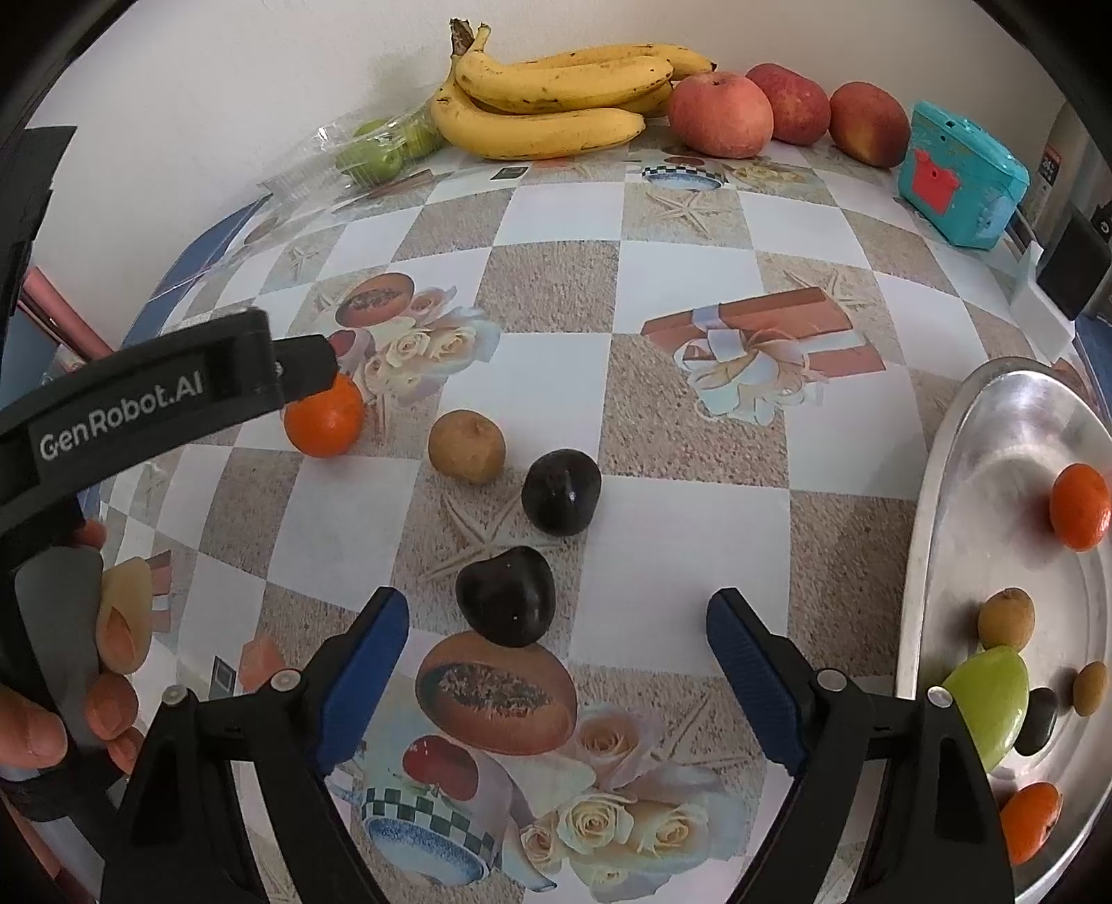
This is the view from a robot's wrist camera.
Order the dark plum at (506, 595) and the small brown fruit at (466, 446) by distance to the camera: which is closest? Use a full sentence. In the depth comparison of the dark plum at (506, 595) and the small brown fruit at (466, 446), the closer one is the dark plum.
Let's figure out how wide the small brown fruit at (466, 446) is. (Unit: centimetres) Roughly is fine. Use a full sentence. The width of the small brown fruit at (466, 446) is 3cm.
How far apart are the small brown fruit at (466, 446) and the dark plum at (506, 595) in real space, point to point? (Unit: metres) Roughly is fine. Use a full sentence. Between the small brown fruit at (466, 446) and the dark plum at (506, 595), the distance is 0.05m.
